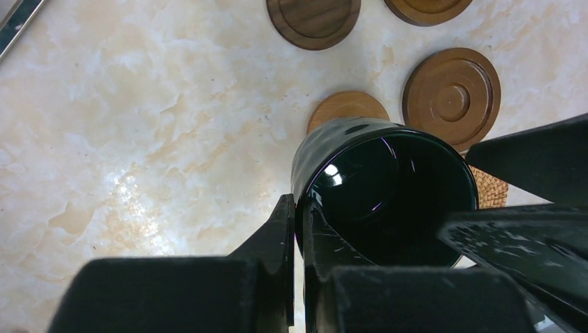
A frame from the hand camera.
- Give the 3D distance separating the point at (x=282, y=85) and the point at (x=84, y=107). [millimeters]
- approx 182 millimeters
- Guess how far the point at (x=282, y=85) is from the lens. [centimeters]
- Maybe 29.3 centimeters.
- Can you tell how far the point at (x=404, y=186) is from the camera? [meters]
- It's 0.186 meters away.
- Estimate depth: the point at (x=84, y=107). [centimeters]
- Estimated at 26.9 centimeters.
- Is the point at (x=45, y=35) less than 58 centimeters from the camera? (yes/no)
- yes
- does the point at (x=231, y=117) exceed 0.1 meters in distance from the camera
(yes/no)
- yes
